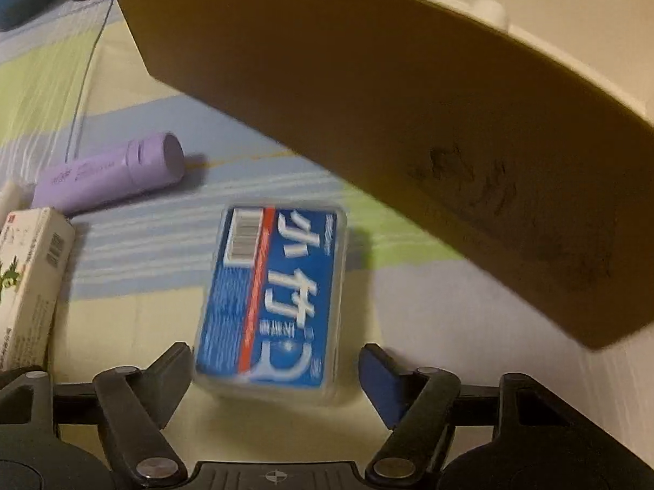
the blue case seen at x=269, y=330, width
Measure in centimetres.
Approx. 4.9 cm.
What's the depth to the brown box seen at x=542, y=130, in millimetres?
Approx. 98 mm.
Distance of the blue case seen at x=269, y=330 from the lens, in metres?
Approx. 0.145 m.
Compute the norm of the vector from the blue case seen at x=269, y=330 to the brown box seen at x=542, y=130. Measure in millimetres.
Approx. 114 mm.
